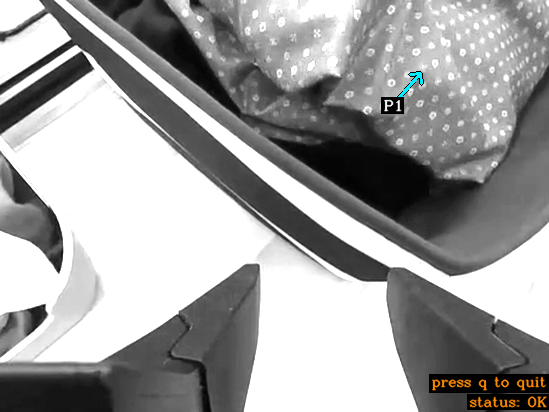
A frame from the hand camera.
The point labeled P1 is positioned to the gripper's right.
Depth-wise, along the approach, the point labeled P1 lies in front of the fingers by 8.8 centimeters.
